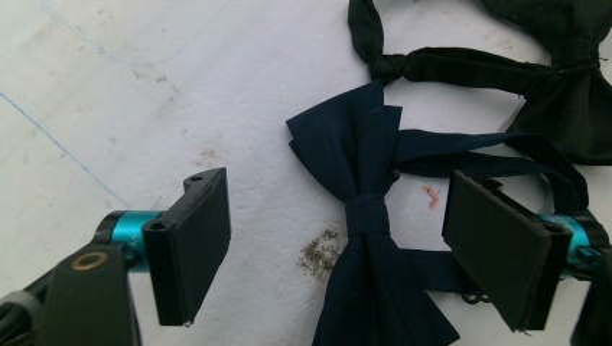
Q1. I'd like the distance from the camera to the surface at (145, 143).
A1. 6 inches

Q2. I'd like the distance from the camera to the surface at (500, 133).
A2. 5 inches

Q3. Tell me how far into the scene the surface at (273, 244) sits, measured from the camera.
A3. 6 inches

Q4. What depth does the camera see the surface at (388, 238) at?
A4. 5 inches

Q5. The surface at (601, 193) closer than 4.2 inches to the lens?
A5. No

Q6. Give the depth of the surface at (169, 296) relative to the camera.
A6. 3 inches

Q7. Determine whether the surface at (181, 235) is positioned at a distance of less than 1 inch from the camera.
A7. No

